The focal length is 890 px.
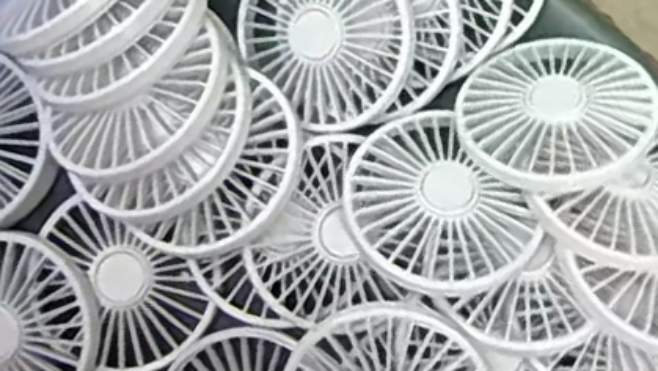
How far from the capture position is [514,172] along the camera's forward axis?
363 millimetres

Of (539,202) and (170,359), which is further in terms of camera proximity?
(170,359)

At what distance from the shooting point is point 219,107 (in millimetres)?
390

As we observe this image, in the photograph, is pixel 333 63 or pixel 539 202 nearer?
pixel 539 202

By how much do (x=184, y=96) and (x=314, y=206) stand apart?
2.99 inches

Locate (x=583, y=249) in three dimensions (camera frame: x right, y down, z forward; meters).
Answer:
(0.104, 0.026, 0.356)

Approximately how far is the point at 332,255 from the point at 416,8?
11.7 centimetres

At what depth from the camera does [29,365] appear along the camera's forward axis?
424 millimetres

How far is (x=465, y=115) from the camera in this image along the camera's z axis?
387 mm

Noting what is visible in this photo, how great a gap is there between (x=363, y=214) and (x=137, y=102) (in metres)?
0.109

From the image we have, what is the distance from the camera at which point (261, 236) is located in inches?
15.82

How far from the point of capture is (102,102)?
39.1cm

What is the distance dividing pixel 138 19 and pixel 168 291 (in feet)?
0.417

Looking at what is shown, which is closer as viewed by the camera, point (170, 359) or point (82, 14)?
point (82, 14)

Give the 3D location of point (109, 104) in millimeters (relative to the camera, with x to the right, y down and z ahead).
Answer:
(-93, -35, 390)

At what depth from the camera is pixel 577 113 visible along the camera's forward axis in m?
0.373

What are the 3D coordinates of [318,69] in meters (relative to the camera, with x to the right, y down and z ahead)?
(-0.004, -0.053, 0.405)

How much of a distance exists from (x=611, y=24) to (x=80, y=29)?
242 millimetres

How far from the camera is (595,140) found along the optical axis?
362 millimetres

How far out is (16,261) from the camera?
426mm

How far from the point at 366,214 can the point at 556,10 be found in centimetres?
13.9
